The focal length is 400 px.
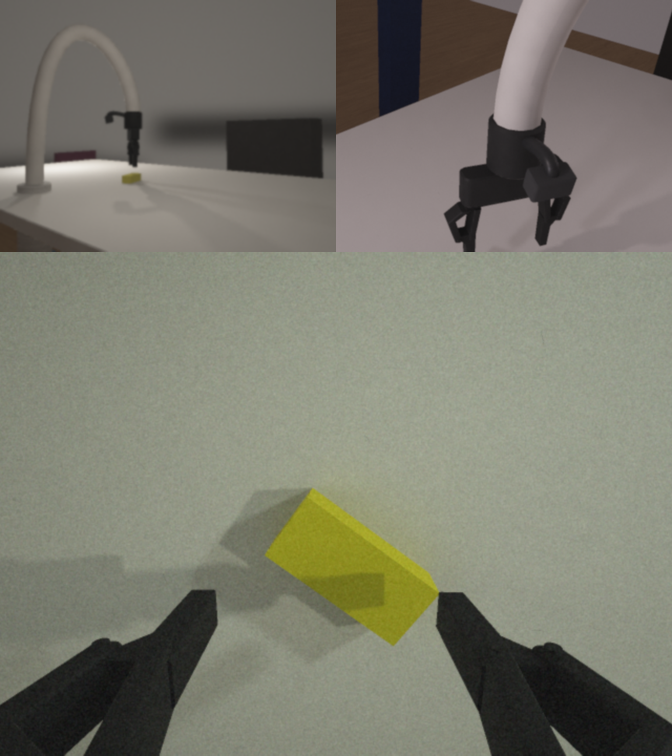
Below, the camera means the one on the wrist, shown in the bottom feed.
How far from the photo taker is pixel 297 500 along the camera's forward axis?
0.631ft

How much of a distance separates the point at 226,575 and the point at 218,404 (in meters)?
0.085

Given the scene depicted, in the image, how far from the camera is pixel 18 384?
185 millimetres

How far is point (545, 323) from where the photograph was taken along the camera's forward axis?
17.3cm

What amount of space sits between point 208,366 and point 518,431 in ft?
0.473

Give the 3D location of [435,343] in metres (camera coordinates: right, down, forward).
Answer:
(0.044, -0.070, 0.176)

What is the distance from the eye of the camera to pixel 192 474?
0.191 metres

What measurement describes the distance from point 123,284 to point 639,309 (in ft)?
0.731

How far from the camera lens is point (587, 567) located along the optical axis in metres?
0.195

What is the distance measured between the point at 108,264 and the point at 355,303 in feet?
0.363

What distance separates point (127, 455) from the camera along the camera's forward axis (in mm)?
190

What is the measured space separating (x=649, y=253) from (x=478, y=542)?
13.8cm

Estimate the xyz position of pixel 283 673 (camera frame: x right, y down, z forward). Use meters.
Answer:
(-0.028, 0.091, 0.212)

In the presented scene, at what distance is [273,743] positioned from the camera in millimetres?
222

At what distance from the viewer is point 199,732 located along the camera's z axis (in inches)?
8.73

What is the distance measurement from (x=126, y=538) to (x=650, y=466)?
0.827 feet

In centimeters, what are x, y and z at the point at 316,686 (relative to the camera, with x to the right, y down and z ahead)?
(-1.1, 9.8, 21.3)

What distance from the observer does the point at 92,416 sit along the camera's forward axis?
0.187 metres
